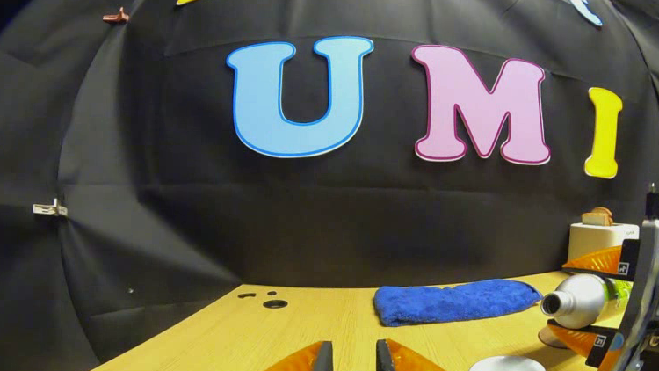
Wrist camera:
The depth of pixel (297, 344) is 37.3 cm.
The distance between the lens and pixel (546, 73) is 55.5 cm.
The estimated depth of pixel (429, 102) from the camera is 58.8 cm.
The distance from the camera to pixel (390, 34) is 58.9 cm.
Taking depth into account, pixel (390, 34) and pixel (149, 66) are 64.6 cm apart.
